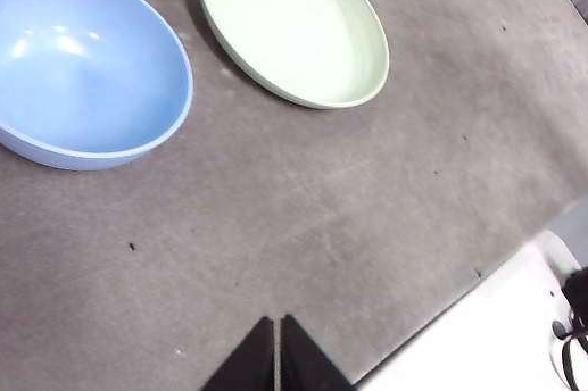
Please indicate whether the robot's gripper is to the left or right of the blue bowl at (71,71) in the image.
Right.
To place the blue bowl at (71,71) at the green plate at (288,14), which direction across the image would it travel, left or right?
Right.
As seen in this image, should the gripper go down or up to line up with the green plate at (288,14)?
Up.
